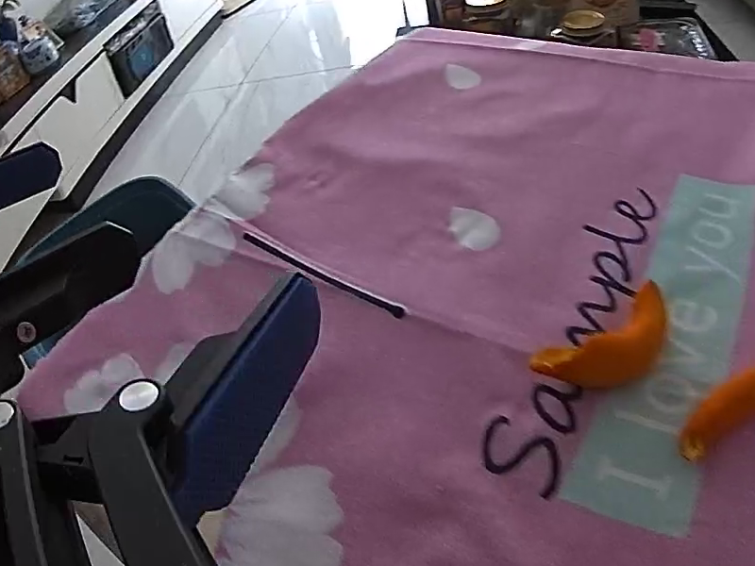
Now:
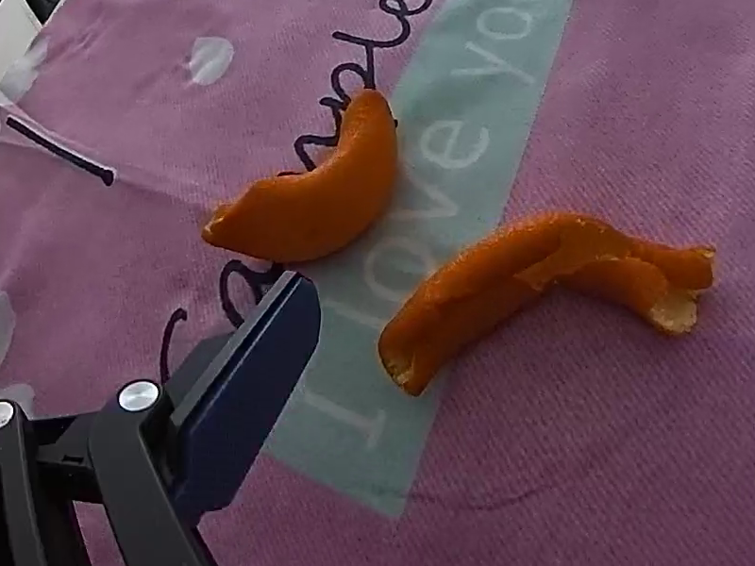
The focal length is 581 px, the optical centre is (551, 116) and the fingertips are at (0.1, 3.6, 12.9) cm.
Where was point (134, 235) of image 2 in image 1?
[438, 360]
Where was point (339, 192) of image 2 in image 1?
[635, 347]
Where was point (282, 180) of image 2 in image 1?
[598, 337]
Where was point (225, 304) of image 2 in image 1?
[541, 414]
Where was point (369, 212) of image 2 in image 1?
[649, 359]
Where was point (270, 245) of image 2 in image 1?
[588, 377]
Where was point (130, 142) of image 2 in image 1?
[411, 286]
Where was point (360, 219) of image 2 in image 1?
[645, 363]
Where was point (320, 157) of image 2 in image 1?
[603, 320]
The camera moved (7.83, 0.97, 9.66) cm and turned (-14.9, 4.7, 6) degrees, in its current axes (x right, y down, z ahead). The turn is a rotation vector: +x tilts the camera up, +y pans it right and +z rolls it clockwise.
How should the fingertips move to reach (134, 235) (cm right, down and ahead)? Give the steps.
In image 1: (438, 360)
Lens distortion: too large to triangulate
Depth ≈ 15.5 cm
Right of the camera ≈ -14.0 cm
Down from the camera ≈ 4.0 cm
Offset = (right, down, depth) − fingertips = (-14.0, 4.0, 15.5) − (0.1, 3.6, 12.9) = (-14.1, 0.4, 2.6) cm
Would closing now pinch that exact spot? no
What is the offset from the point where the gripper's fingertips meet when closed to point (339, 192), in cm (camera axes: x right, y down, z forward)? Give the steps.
In image 1: (635, 347)
Lens distortion: too large to triangulate
Depth ≈ 14.1 cm
Right of the camera ≈ -5.4 cm
Down from the camera ≈ 2.0 cm
Offset = (right, down, depth) − fingertips = (-5.4, 2.0, 14.1) − (0.1, 3.6, 12.9) = (-5.5, -1.6, 1.2) cm
Would closing now pinch that exact spot? no
